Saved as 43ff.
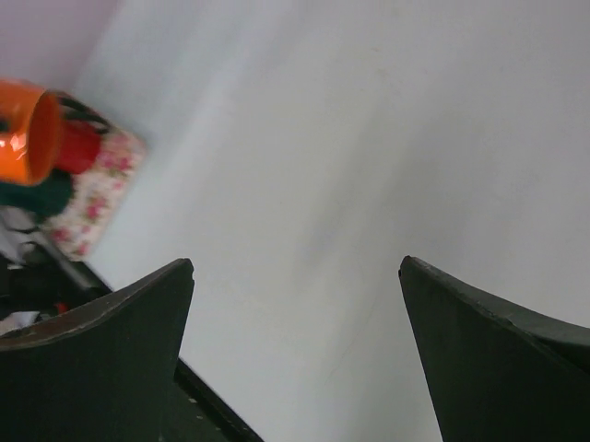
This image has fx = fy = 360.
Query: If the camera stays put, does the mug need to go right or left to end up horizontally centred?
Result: right
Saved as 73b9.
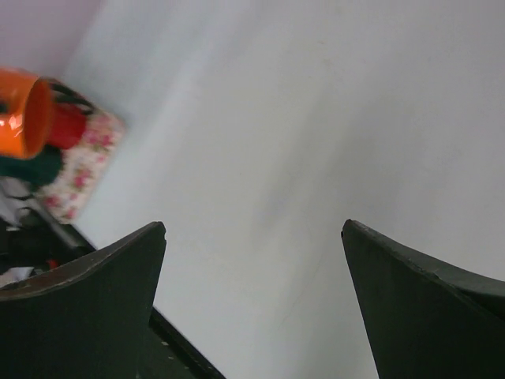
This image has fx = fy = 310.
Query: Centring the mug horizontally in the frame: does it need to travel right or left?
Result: right
